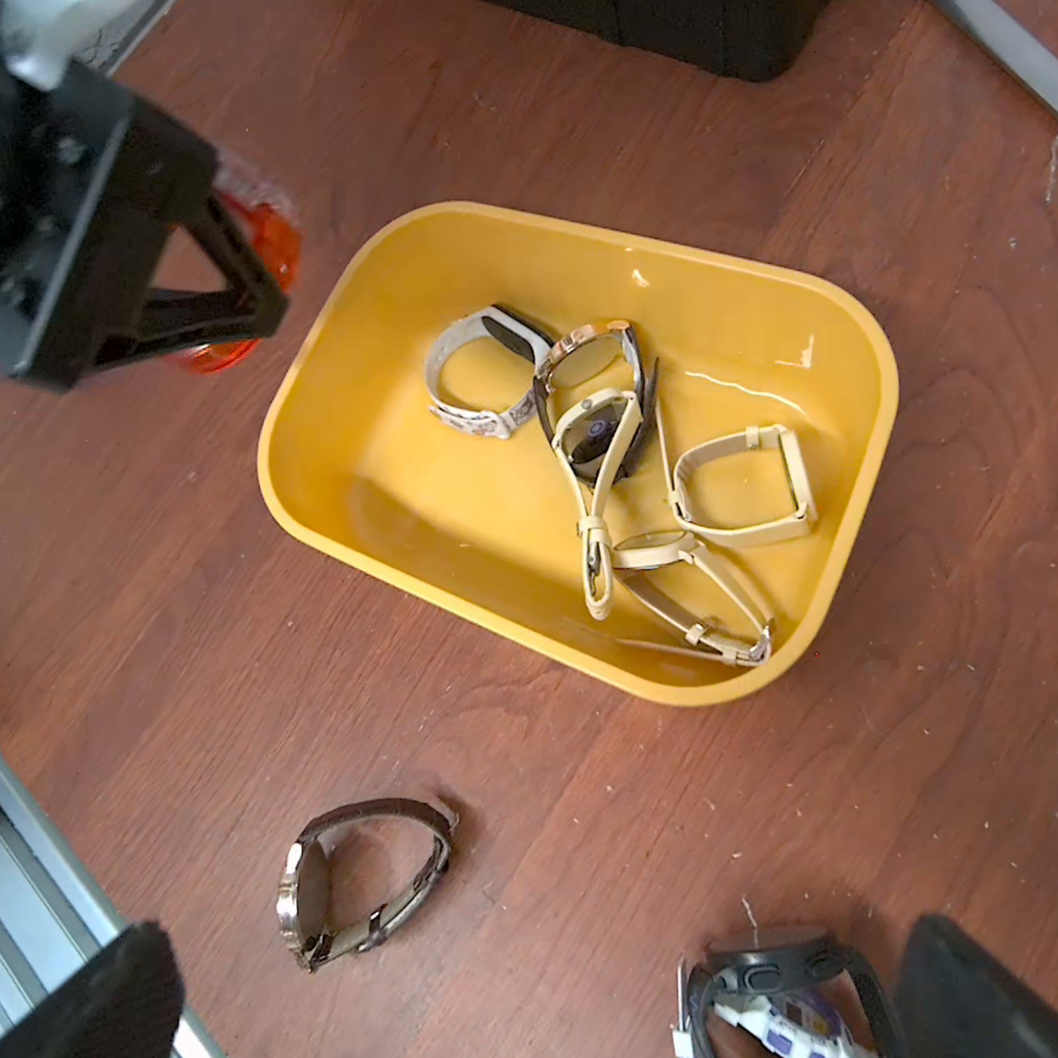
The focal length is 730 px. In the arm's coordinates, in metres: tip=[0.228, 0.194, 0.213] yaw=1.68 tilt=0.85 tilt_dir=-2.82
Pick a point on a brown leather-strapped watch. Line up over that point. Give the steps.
Brown leather-strapped watch: pixel (372, 885)
Going straight down, the gripper lands at: (671, 891)
Gap right in the picture ≈ -0.126 m
Gap up in the picture ≈ 0.000 m
Picture right, in the arm's axes = (cos(yaw), sin(yaw)) = (cos(1.68), sin(1.68)) = (-0.109, 0.994)
Picture up, in the arm's axes = (-sin(yaw), cos(yaw)) = (-0.994, -0.109)
Move = gap right × picture right + gap up × picture up = -0.126 × (-0.109, 0.994) + 0.000 × (-0.994, -0.109) = (0.014, -0.125) m
New position = tip + move = (0.228, 0.194) + (0.014, -0.125) = (0.242, 0.069) m
Length of the move = √(0.014² + (-0.125)²) = 0.126 m
Lined up before moving (within 0.02 m)? 0.126 ≥ 0.02, so no
